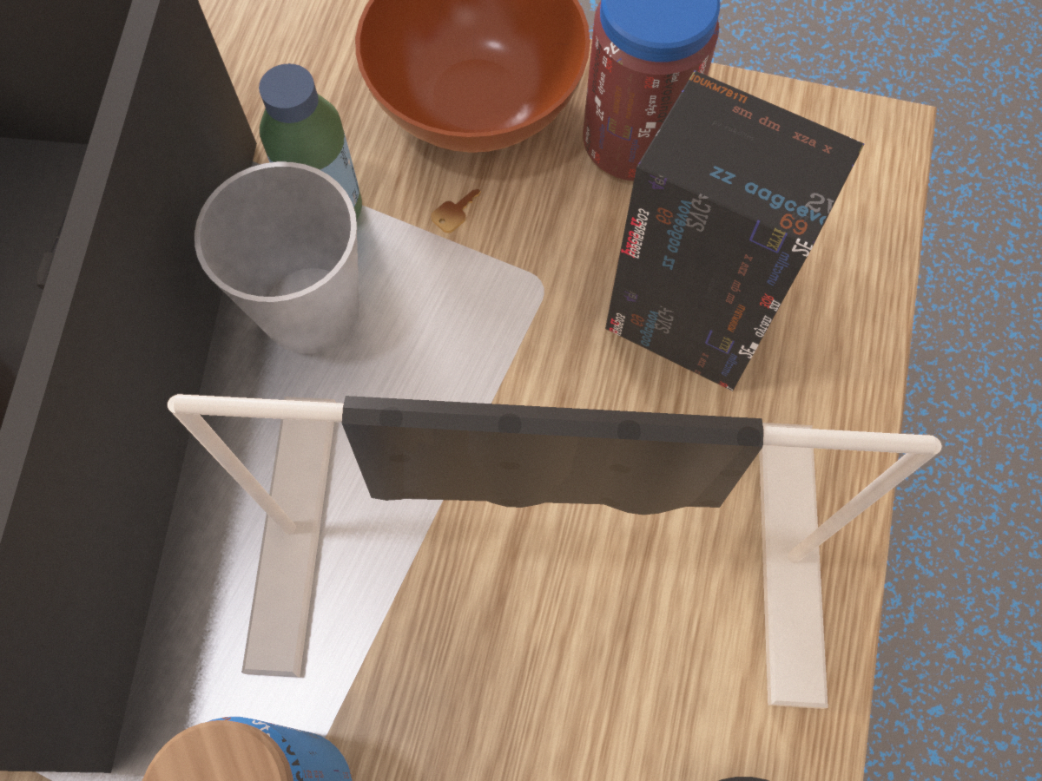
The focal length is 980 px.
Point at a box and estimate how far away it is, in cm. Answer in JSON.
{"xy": [722, 226], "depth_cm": 45.9}
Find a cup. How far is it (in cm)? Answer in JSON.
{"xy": [285, 252], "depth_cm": 60.8}
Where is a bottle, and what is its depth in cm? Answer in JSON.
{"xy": [305, 127], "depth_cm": 55.0}
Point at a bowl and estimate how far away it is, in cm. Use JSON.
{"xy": [472, 66], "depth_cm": 68.7}
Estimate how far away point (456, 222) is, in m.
0.64
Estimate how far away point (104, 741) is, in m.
0.51
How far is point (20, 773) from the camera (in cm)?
52.0
